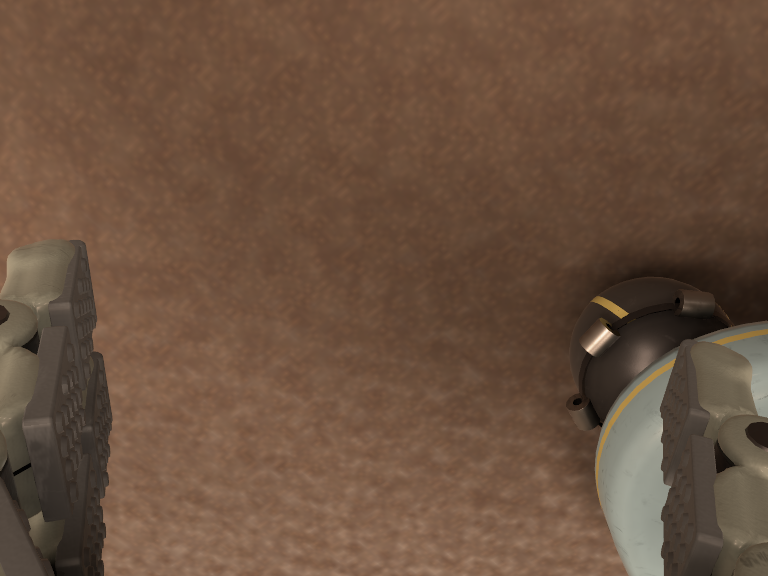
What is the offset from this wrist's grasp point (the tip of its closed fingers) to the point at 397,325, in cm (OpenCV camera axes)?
(1.6, 3.3, 72.6)

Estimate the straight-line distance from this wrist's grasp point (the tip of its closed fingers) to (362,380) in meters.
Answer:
0.775

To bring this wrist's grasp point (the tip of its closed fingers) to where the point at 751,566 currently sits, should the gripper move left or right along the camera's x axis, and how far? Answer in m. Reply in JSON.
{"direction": "right", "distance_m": 0.047}

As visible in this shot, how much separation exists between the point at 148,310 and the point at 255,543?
0.423 metres

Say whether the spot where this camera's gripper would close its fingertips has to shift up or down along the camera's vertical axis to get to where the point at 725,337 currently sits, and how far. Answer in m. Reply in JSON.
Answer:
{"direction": "down", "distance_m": 0.032}

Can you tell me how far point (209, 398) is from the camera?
36.62 inches

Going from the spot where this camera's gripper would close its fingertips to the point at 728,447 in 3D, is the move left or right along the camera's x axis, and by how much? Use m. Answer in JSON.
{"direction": "right", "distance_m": 0.056}

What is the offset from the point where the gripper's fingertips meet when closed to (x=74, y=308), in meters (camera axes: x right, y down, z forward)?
(-0.052, -0.011, -0.030)

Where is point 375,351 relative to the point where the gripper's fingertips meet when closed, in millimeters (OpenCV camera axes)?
(-12, 68, 745)

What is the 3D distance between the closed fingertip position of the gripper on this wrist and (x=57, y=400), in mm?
68

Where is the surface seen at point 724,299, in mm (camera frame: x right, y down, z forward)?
(417, 14, 846)

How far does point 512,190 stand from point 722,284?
28.9 cm

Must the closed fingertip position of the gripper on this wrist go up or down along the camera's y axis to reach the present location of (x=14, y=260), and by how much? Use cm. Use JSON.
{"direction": "up", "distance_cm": 1.9}

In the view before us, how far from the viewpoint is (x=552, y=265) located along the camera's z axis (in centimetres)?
82.8

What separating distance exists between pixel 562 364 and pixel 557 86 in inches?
14.03

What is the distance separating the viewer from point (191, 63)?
2.373 feet

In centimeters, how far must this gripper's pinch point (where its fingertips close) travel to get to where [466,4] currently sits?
62.8

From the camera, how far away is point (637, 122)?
0.745 meters

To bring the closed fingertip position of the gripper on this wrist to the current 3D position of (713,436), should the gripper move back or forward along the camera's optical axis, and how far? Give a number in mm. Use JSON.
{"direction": "back", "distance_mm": 24}

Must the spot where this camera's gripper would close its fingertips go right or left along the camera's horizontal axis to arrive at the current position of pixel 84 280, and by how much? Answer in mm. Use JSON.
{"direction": "left", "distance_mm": 56}
